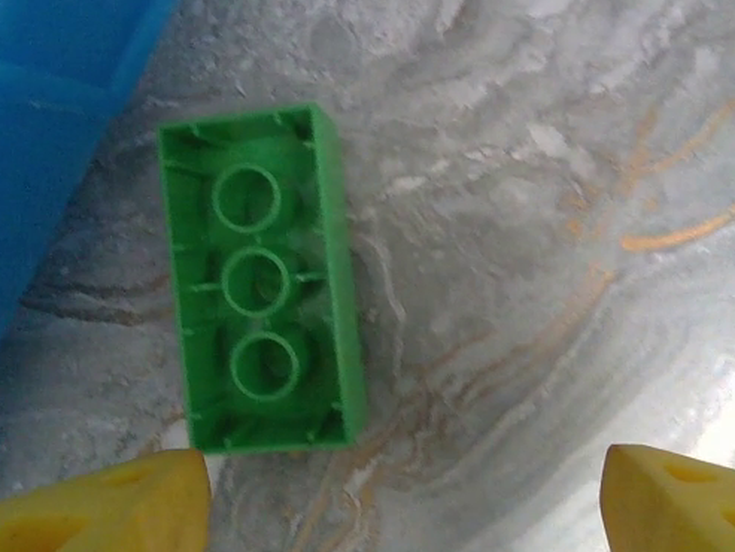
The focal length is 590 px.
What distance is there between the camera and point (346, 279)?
4.86 inches

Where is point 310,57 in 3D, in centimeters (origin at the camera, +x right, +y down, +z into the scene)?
(-1.3, -4.9, 13.0)

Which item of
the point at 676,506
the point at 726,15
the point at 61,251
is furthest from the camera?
the point at 61,251

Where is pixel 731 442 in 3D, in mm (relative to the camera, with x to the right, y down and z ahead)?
(77, 35, 121)

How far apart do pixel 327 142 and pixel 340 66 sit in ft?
0.08

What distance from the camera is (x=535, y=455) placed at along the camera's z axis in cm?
12.7

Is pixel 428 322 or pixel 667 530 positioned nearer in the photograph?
pixel 667 530

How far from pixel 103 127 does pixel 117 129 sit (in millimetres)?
27

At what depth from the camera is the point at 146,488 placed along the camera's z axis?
0.08 meters

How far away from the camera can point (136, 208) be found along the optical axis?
0.14 m

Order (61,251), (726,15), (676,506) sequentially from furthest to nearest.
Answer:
(61,251) → (726,15) → (676,506)

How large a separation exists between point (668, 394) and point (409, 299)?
0.06 meters

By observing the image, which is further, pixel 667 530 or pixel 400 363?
pixel 400 363

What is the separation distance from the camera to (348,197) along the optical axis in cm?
13.0

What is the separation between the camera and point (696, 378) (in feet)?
0.40

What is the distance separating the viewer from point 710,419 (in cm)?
12.1

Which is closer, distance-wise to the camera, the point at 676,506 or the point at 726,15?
the point at 676,506

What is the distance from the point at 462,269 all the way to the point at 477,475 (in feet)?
0.15

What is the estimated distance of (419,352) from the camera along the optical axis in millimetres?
130

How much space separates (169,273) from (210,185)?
0.03m

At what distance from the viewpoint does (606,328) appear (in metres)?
0.12

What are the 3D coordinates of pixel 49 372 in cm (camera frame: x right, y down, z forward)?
(-7.6, 2.3, 14.3)

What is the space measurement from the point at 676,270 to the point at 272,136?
89mm
